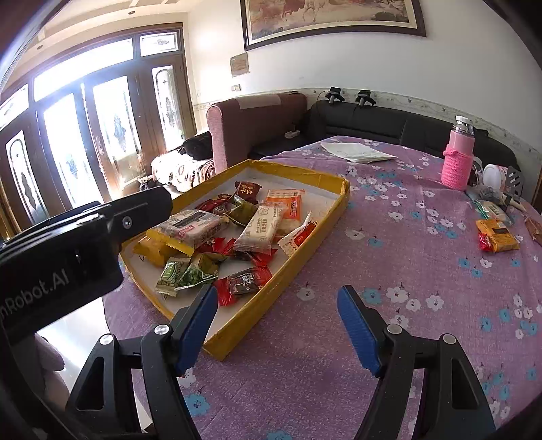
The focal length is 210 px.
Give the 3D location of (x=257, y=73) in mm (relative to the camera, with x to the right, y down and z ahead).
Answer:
(-219, -1841, 1884)

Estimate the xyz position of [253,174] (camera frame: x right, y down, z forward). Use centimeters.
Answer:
(-4.8, -12.3, 43.2)

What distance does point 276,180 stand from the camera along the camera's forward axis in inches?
16.03

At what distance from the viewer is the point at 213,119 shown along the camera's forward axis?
49.26 inches

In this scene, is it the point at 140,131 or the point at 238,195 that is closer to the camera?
the point at 238,195

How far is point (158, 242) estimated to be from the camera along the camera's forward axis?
0.803 ft

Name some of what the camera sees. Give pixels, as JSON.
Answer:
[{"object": "small orange snack packet", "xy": [498, 235]}]

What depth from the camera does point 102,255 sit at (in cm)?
3.8

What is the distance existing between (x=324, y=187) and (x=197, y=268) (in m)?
0.257

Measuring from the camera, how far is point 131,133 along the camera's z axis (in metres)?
2.191

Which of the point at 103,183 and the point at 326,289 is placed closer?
the point at 326,289

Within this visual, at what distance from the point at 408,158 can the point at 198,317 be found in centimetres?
69.9

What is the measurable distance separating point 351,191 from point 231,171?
0.792ft

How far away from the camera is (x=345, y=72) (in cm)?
136.1

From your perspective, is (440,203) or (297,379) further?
(440,203)

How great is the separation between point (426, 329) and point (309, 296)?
13.6 centimetres

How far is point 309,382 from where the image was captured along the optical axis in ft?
0.449

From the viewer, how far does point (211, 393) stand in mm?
129
